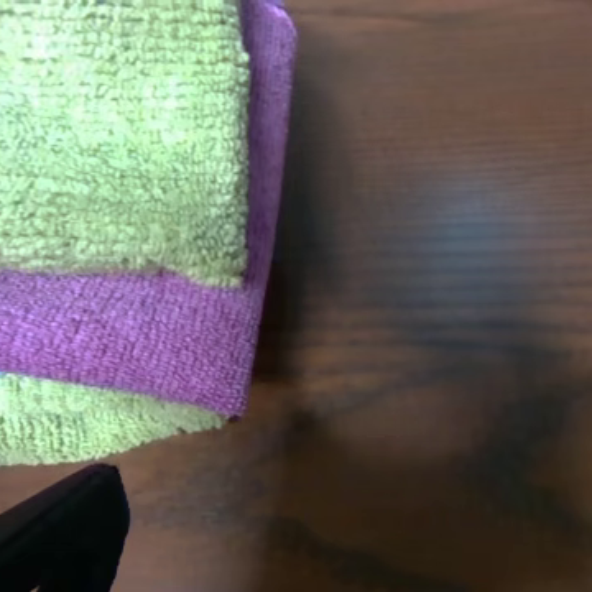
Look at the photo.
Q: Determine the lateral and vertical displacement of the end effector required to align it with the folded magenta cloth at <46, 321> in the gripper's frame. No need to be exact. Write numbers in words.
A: Left seventy-three millimetres, up thirteen millimetres
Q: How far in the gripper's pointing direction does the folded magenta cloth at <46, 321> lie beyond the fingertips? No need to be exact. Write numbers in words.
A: Thirty-eight millimetres
